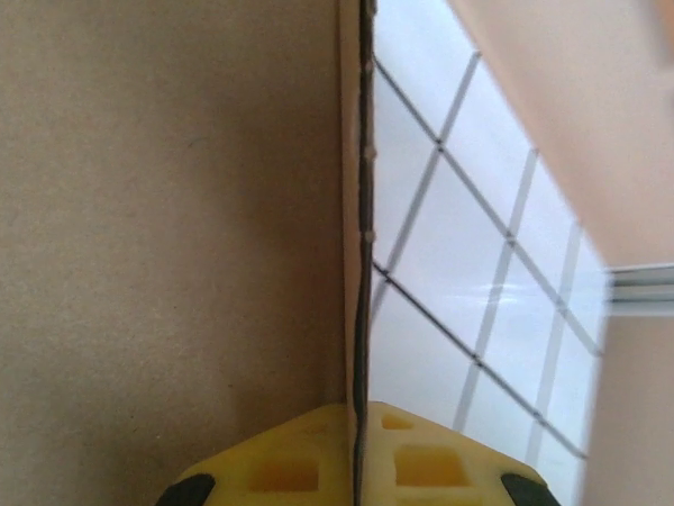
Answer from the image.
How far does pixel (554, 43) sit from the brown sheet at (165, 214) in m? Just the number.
0.313
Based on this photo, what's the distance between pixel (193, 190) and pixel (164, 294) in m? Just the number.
0.041
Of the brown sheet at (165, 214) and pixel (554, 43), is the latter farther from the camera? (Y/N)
Y
